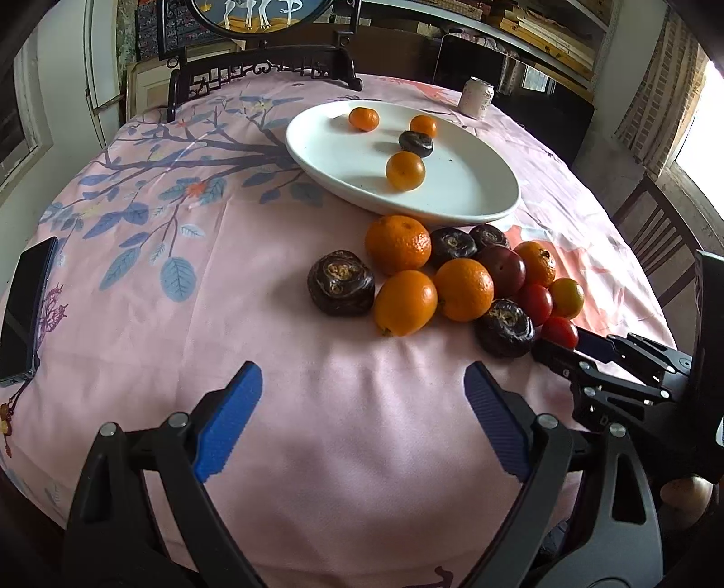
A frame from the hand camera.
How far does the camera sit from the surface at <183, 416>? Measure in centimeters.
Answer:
6.8
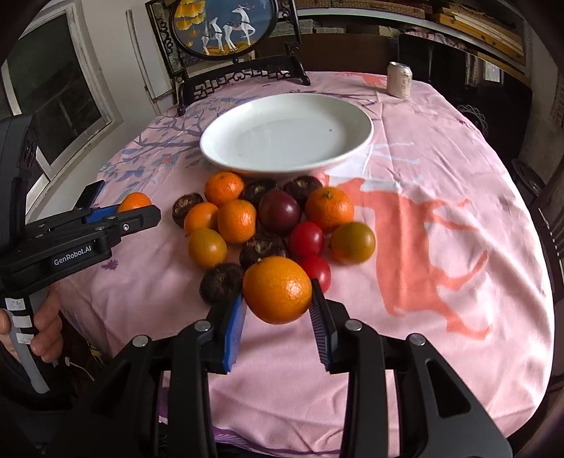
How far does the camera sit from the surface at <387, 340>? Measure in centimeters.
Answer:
6.8
